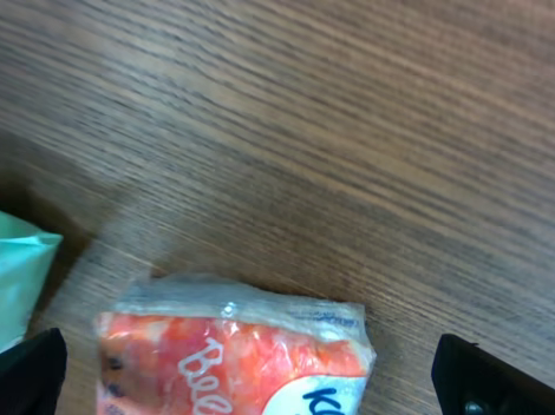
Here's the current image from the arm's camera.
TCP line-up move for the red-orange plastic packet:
Left 5 mm; down 3 mm.
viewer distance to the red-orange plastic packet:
98 mm.
